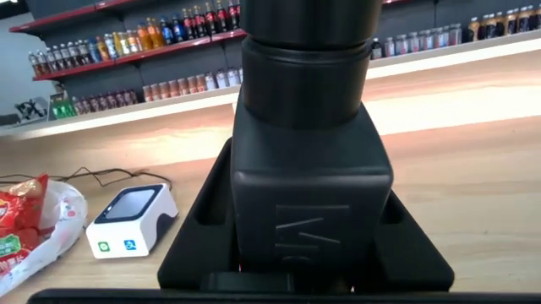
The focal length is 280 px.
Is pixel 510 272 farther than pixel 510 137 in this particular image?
No

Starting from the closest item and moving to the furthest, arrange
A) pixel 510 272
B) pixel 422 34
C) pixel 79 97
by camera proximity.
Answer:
pixel 510 272
pixel 422 34
pixel 79 97

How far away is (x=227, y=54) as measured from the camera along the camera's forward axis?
2.187 m

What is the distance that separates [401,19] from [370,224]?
227.0 centimetres

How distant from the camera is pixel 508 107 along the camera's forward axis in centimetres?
61.6

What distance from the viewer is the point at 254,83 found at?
0.222 ft

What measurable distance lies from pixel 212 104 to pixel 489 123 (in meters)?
0.616

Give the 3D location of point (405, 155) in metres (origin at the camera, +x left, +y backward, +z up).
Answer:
(-0.273, -0.562, -0.005)

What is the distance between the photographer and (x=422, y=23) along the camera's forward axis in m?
1.921

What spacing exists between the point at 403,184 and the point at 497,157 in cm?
18.6

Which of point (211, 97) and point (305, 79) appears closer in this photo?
point (305, 79)

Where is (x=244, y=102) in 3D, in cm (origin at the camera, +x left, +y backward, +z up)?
(0.7, -7.6, 1.4)

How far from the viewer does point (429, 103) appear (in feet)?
2.067

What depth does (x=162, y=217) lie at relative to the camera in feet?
1.529

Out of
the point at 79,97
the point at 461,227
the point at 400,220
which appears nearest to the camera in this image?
the point at 400,220

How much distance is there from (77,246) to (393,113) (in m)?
0.699

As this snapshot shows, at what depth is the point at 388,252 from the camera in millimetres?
74

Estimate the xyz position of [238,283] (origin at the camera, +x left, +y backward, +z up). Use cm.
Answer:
(0.7, -6.2, -2.9)

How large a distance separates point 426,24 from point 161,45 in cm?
190.1

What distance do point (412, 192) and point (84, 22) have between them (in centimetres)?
272.0

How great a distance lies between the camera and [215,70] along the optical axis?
2.260 metres

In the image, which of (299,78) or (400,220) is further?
(400,220)

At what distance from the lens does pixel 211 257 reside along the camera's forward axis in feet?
0.234
